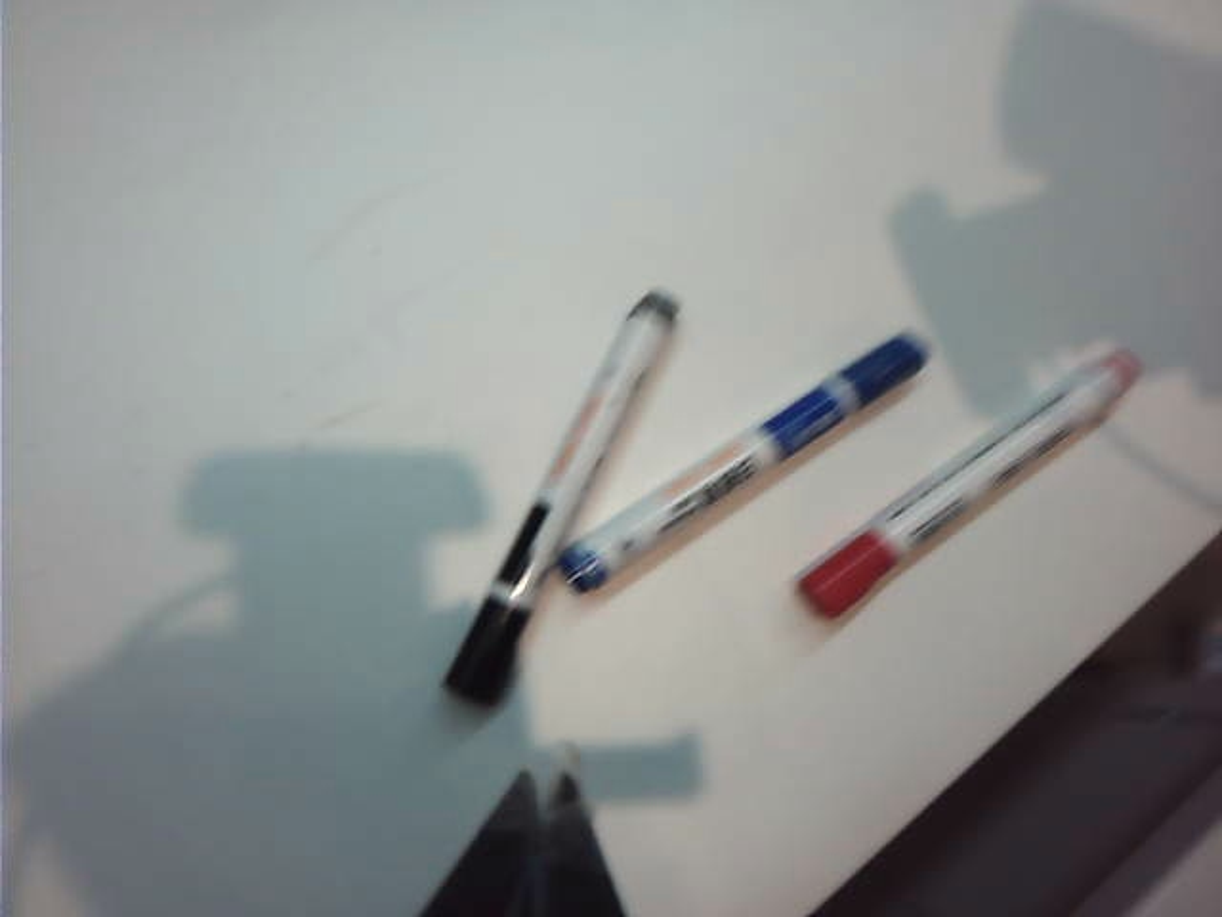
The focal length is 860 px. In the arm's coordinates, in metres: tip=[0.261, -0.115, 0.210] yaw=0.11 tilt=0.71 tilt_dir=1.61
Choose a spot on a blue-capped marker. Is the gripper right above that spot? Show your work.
Blue-capped marker: at (631, 533)
Spot straight below the gripper: (560, 693)
Gap right in the image ≈ 0.021 m
Gap up in the image ≈ 0.049 m
Image right, in the arm's axes = (cos(yaw), sin(yaw)) = (cos(0.11), sin(0.11)) = (0.994, 0.110)
Image up, in the arm's axes = (-sin(yaw), cos(yaw)) = (-0.110, 0.994)
Move = gap right × image right + gap up × image up = 0.021 × (0.994, 0.110) + 0.049 × (-0.110, 0.994) = (0.015, 0.051) m
Goal = tip + move = (0.261, -0.115) + (0.015, 0.051) = (0.276, -0.064) m
Length of the move = √(0.015² + 0.051²) = 0.053 m
Lined up (within 0.02 m)? 0.053 ≥ 0.02, so no
